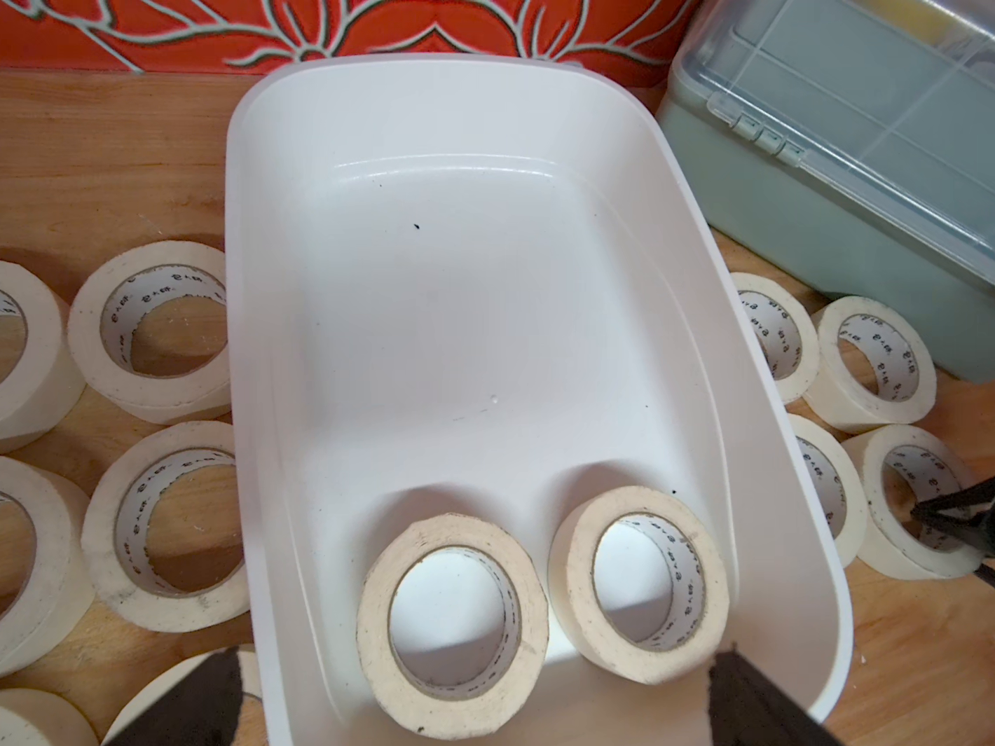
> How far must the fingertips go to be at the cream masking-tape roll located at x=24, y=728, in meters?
0.274 m.
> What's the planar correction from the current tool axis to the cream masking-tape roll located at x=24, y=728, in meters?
Left by 0.218 m, down by 0.148 m.
